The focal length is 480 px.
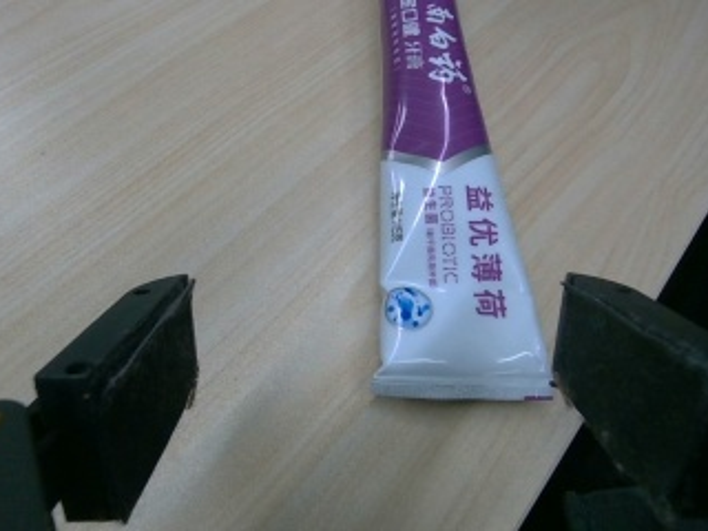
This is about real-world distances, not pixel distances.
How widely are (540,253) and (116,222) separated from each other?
135 millimetres

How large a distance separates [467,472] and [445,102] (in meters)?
0.107

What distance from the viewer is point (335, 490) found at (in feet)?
0.383

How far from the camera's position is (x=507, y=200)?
0.531ft

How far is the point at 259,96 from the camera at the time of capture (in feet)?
0.592

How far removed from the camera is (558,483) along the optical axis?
0.409 ft

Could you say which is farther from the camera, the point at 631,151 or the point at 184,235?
the point at 631,151

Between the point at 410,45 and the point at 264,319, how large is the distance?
0.343 ft

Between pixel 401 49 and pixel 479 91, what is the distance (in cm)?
3.9

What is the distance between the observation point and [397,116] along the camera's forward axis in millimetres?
155

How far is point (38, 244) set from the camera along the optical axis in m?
0.145

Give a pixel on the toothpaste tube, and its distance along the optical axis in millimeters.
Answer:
(452,242), 138 millimeters

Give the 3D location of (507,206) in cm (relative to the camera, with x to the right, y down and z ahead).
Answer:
(5.1, -1.9, 16.0)

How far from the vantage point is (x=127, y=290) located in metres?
0.139

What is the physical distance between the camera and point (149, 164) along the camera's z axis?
162mm

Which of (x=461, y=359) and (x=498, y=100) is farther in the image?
(x=498, y=100)

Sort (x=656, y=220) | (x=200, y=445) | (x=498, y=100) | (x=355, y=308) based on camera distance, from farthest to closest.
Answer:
(x=498, y=100), (x=656, y=220), (x=355, y=308), (x=200, y=445)

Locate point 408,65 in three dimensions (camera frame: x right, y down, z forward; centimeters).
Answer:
(1.8, -6.7, 16.1)
